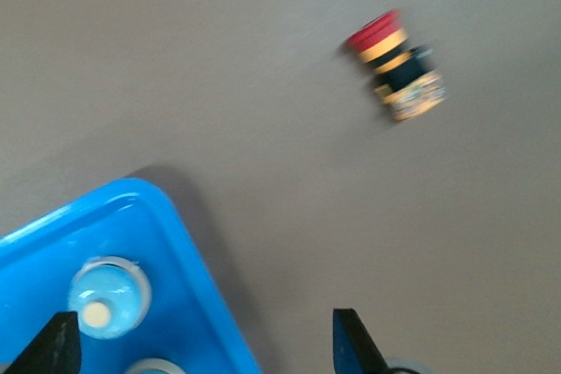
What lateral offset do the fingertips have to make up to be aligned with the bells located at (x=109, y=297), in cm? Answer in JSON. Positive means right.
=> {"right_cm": -8.3}
